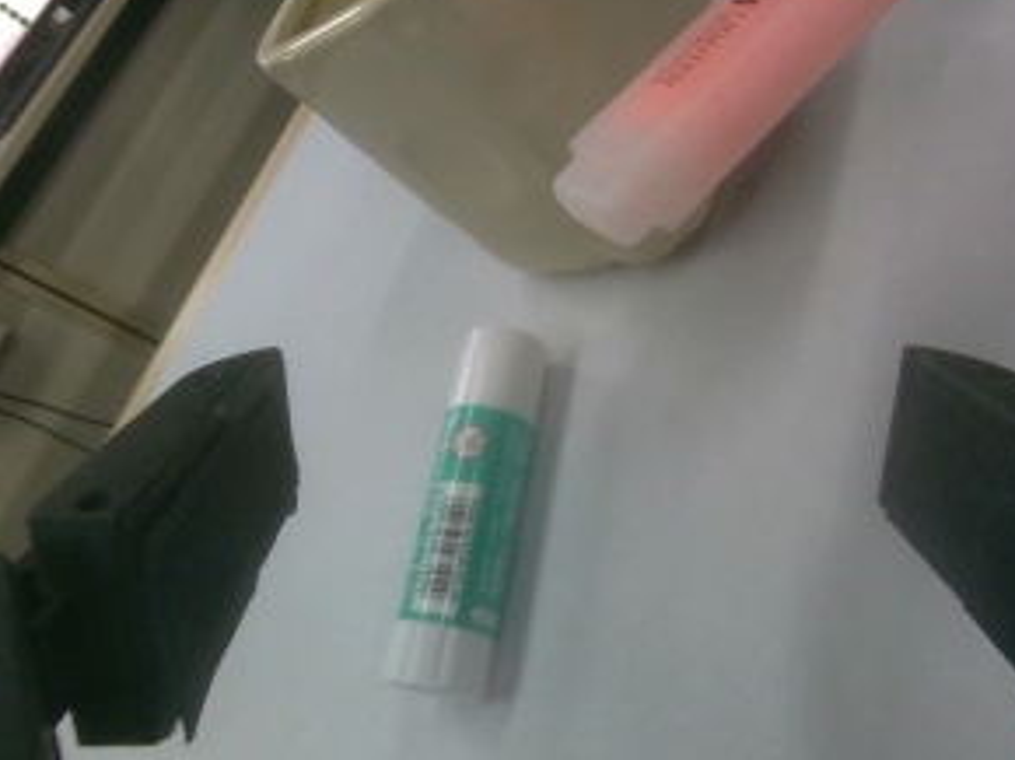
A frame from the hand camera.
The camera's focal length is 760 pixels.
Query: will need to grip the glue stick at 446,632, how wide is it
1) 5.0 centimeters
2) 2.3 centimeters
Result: 2)
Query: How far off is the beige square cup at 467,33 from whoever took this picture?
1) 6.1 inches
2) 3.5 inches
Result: 1)
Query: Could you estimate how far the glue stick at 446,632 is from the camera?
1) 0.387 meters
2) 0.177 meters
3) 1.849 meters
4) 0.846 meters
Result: 2)
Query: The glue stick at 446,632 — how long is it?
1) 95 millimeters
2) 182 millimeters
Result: 1)
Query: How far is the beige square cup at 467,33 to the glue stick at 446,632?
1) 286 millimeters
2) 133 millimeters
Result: 2)
